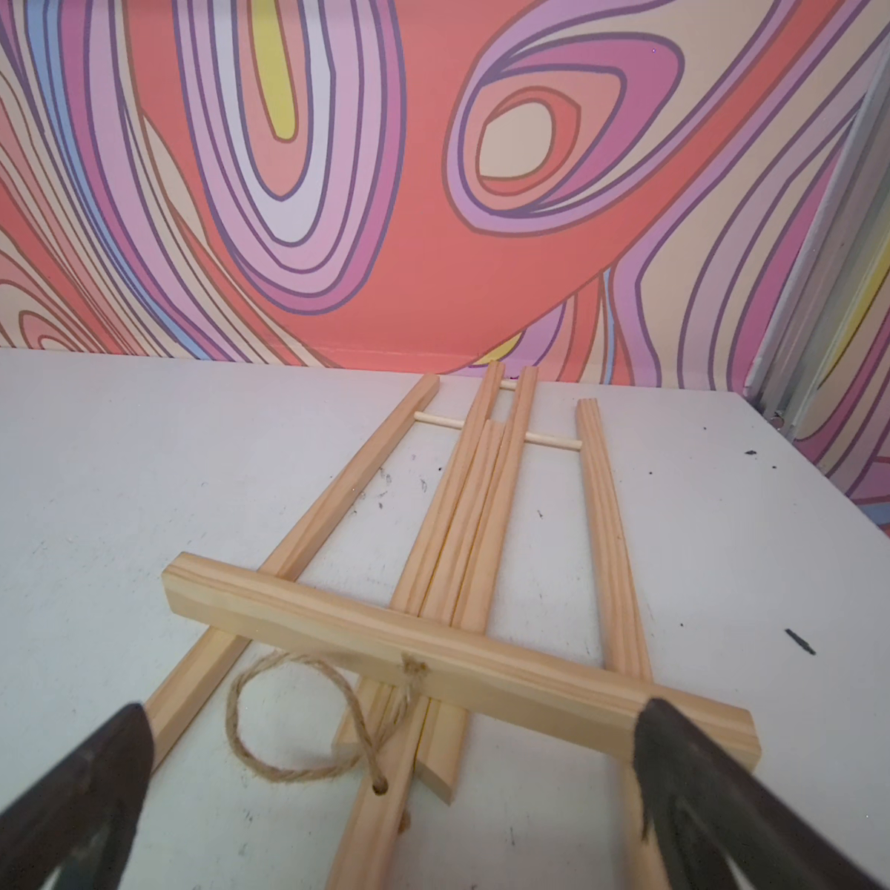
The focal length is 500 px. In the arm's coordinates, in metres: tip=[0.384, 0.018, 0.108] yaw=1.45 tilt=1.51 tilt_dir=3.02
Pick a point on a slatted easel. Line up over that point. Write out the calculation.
Slatted easel: pixel (468, 540)
Where the gripper would land: below the picture
Gap right in the picture ~ 0.042 m
Gap up in the picture ~ 0.161 m
Picture right, in the arm's axes = (cos(yaw), sin(yaw)) = (cos(1.45), sin(1.45)) = (0.121, 0.993)
Picture up, in the arm's axes = (-sin(yaw), cos(yaw)) = (-0.993, 0.121)
Move = gap right * picture right + gap up * picture up = 0.042 * (0.121, 0.993) + 0.161 * (-0.993, 0.121) = (-0.155, 0.061) m
Target = tip + move = (0.384, 0.018) + (-0.155, 0.061) = (0.229, 0.079) m
Length of the move = sqrt((-0.155)**2 + 0.061**2) = 0.167 m
Lined up to begin with (within 0.02 m)? 0.167 >= 0.02, so no
